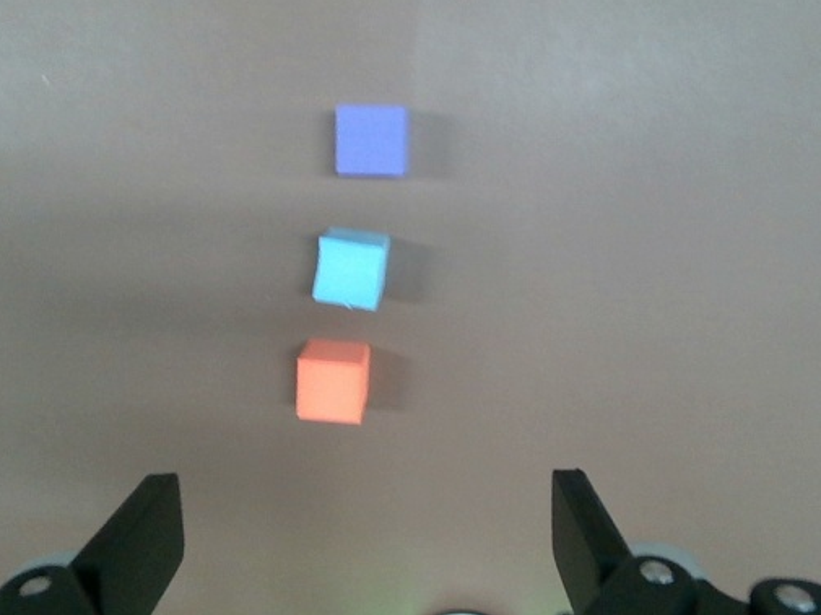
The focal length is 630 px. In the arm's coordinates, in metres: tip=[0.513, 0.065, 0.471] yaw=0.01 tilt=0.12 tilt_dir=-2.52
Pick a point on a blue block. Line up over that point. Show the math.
Blue block: at (351, 257)
Where the gripper would land: (440, 225)
Gap right in the image ≈ -0.080 m
Gap up in the image ≈ -0.023 m
Image right, in the arm's axes = (cos(yaw), sin(yaw)) = (cos(0.01), sin(0.01)) = (1.000, 0.010)
Image up, in the arm's axes = (-sin(yaw), cos(yaw)) = (-0.010, 1.000)
Move = gap right × image right + gap up × image up = -0.080 × (1.000, 0.010) + (-0.023) × (-0.010, 1.000) = (-0.080, -0.024) m
Target = tip + move = (0.513, 0.065) + (-0.080, -0.024) = (0.433, 0.041) m
Distance to move = √((-0.080)² + (-0.024)²) = 0.084 m
Lined up before the move (within 0.02 m)? 0.084 ≥ 0.02, so no
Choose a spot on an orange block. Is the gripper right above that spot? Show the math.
Orange block: at (330, 365)
Where the gripper would land: (440, 225)
Gap right in the image ≈ -0.103 m
Gap up in the image ≈ -0.127 m
Image right, in the arm's axes = (cos(yaw), sin(yaw)) = (cos(0.01), sin(0.01)) = (1.000, 0.010)
Image up, in the arm's axes = (-sin(yaw), cos(yaw)) = (-0.010, 1.000)
Move = gap right × image right + gap up × image up = -0.103 × (1.000, 0.010) + (-0.127) × (-0.010, 1.000) = (-0.102, -0.128) m
Target = tip + move = (0.513, 0.065) + (-0.102, -0.128) = (0.411, -0.063) m
Distance to move = √((-0.102)² + (-0.128)²) = 0.164 m
Lined up (within 0.02 m)? 0.164 ≥ 0.02, so no
